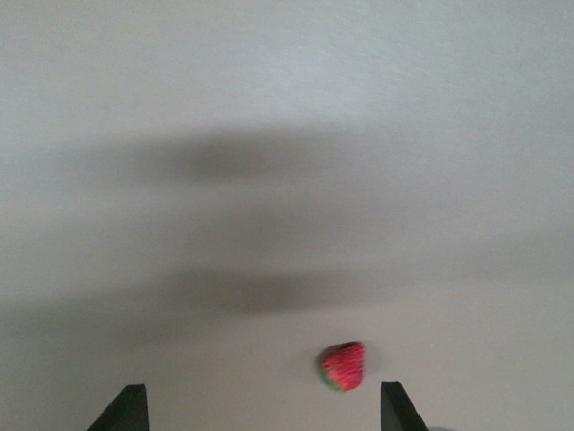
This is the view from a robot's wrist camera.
Would you mind estimating how wide the red strawberry at (342, 367) is? 3.3 cm
Depth of the red strawberry at (342, 367) from the viewer? 30.1 cm
